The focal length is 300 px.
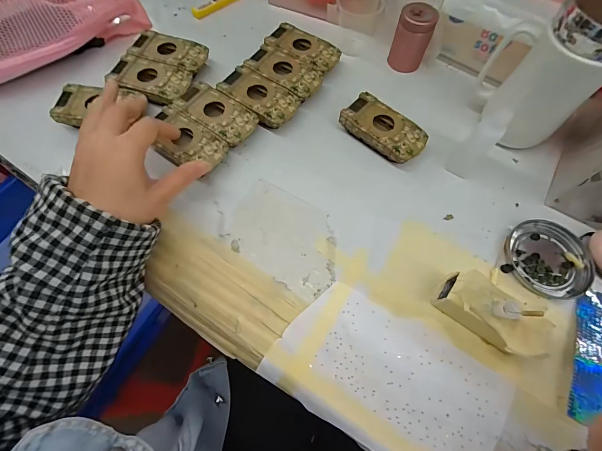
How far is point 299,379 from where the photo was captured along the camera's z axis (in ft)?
0.837

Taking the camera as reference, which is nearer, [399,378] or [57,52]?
[399,378]

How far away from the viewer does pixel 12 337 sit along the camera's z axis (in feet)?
0.701

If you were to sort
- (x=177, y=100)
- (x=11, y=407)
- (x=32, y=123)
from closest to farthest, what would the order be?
(x=11, y=407), (x=177, y=100), (x=32, y=123)

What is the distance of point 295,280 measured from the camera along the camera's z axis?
0.288m

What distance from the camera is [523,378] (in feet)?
0.835

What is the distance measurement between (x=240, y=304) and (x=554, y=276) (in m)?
0.303

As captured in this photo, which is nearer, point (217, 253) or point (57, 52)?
point (217, 253)

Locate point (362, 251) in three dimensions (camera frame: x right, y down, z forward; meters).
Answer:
(0.062, 0.026, 0.299)

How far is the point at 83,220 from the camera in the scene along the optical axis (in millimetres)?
207

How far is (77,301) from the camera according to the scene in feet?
0.708

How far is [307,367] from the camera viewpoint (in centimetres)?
25.5

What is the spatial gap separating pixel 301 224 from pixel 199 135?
5.89 inches

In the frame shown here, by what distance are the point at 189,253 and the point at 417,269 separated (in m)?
0.223

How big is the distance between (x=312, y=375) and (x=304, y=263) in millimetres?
99

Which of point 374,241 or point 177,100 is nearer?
point 374,241

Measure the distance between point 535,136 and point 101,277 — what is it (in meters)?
0.453

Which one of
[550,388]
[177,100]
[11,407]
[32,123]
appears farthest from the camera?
[32,123]

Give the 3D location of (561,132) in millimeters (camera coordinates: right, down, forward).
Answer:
(314, -112, 359)

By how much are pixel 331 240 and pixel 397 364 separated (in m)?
0.127

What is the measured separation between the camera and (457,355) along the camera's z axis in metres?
0.261

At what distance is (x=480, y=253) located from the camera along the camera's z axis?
299 millimetres

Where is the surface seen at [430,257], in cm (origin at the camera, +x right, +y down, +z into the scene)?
(12.9, 3.2, 29.6)
